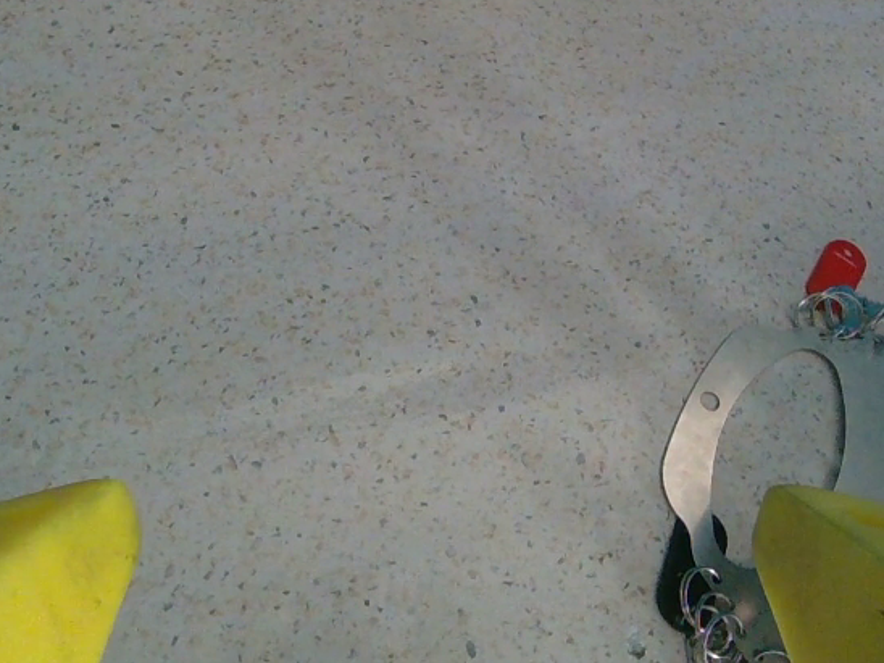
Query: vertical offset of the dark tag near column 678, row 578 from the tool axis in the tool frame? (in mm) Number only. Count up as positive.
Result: -145
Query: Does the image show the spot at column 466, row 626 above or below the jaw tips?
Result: below
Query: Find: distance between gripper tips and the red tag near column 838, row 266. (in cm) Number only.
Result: 31.4
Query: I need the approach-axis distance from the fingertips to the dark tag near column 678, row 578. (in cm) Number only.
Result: 10.3
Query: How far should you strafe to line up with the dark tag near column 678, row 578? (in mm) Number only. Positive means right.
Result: 94
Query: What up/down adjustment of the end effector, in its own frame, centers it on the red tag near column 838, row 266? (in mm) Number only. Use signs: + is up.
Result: -66
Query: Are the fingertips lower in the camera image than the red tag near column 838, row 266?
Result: yes
